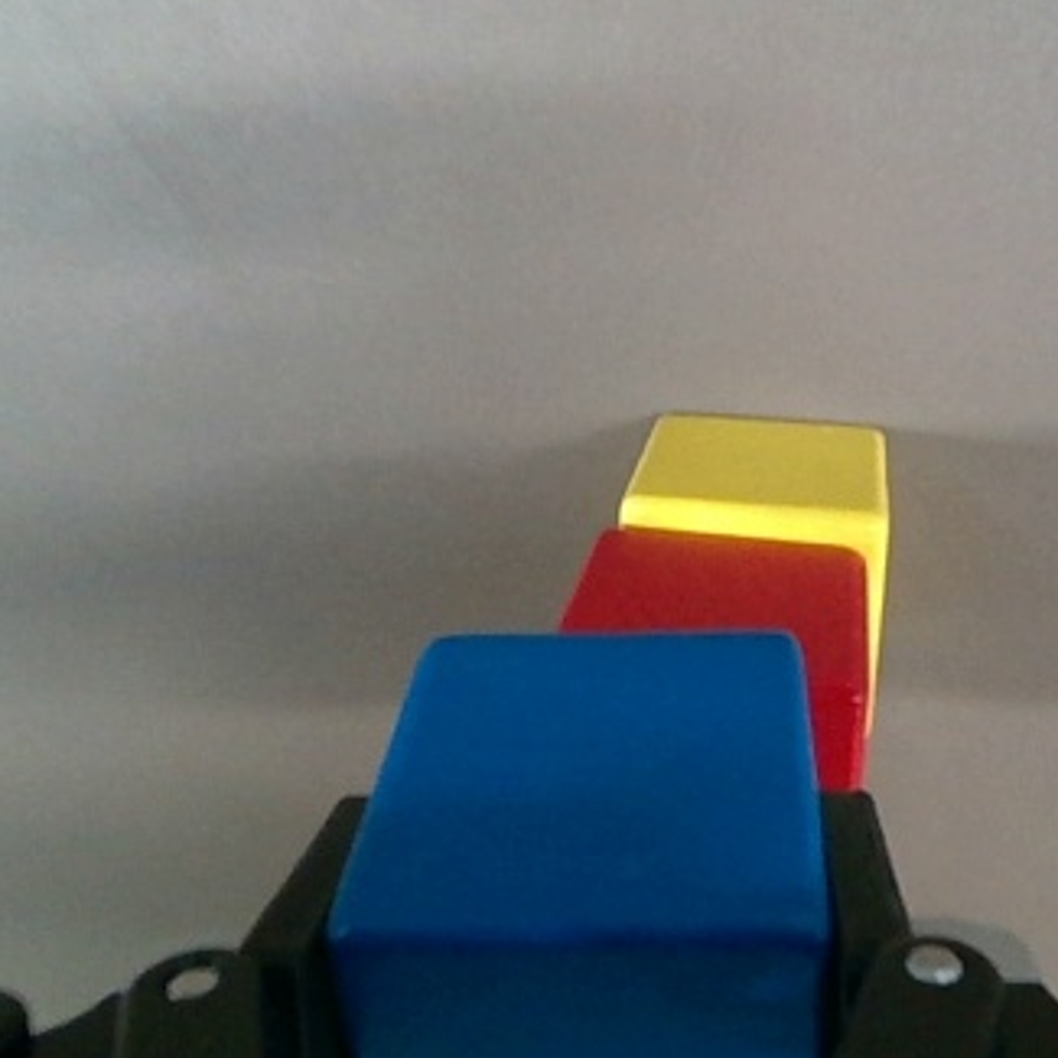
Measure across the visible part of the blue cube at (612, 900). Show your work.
True size ≈ 4.8 cm
Edge pixels: (336, 900), (828, 900)
Apparent size = 828 − 336 = 492 px
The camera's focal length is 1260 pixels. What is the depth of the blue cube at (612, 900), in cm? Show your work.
Depth = focal length × true size ÷ apparent size = 1260 × 4.8 ÷ 492 = 12.3 cm
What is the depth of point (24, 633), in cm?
31.5
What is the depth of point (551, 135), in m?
0.260
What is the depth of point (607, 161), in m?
0.260
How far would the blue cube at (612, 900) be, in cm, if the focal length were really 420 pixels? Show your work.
Depth = focal length × true size ÷ apparent size = 420 × 4.8 ÷ 492 = 4.1 cm
